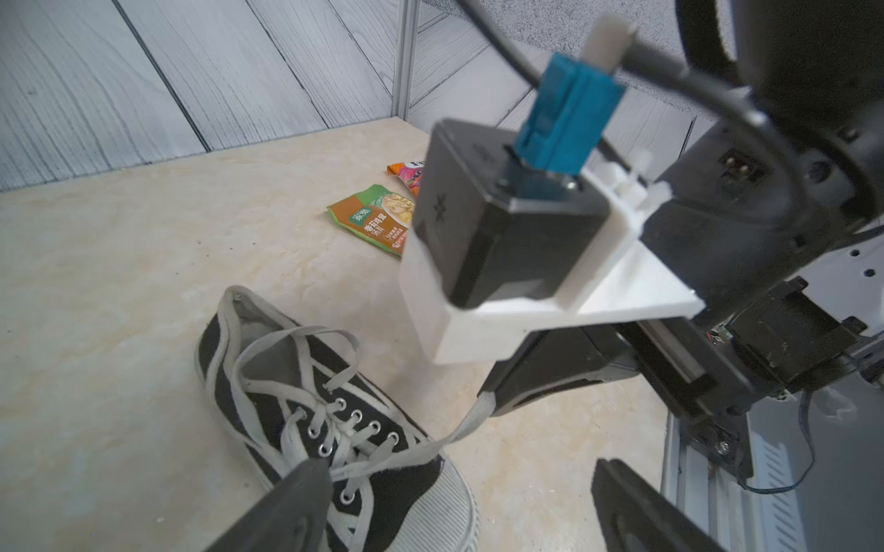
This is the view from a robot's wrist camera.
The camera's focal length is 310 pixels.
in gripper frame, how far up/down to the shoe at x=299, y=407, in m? Down by 0.055 meters.
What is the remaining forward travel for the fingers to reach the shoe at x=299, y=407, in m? 0.075 meters.
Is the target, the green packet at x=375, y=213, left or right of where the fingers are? Left.
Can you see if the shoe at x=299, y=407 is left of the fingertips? Yep.
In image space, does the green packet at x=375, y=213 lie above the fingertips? Yep.
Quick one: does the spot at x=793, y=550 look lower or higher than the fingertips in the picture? Lower.
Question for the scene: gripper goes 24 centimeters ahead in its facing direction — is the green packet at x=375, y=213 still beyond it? Yep.
